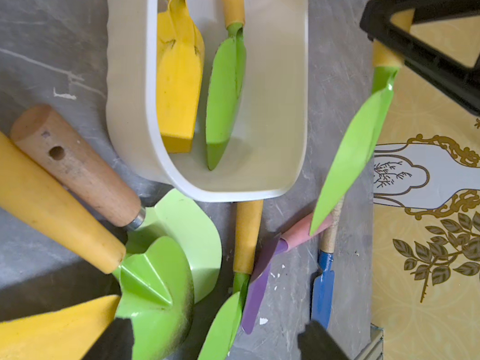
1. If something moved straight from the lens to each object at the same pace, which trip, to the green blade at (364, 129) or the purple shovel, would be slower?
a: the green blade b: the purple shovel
b
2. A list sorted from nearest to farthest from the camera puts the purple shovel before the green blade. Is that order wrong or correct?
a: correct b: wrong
b
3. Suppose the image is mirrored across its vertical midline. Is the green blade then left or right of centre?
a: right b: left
b
